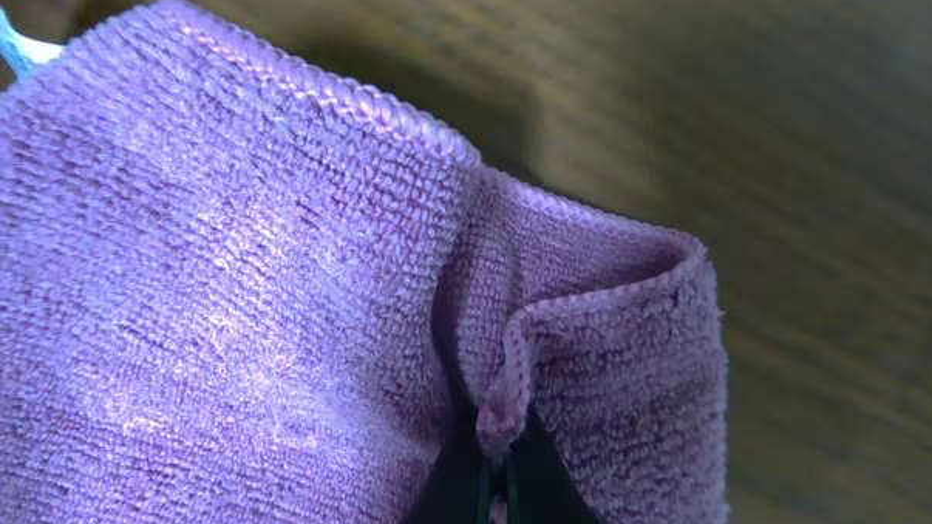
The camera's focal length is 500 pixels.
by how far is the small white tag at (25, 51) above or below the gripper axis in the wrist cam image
up by 68 mm
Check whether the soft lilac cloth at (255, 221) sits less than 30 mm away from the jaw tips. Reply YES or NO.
NO
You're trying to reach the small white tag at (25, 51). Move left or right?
left
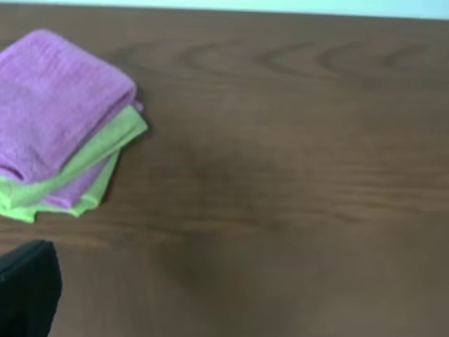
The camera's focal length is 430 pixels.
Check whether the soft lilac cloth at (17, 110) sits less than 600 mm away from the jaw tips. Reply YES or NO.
YES
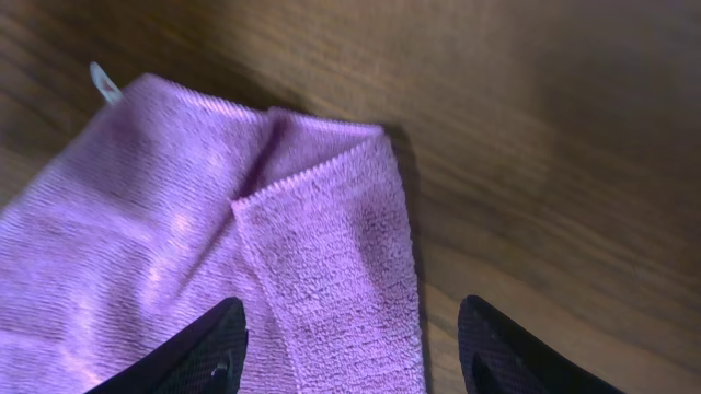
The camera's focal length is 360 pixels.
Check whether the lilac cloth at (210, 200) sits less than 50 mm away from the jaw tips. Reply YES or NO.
NO
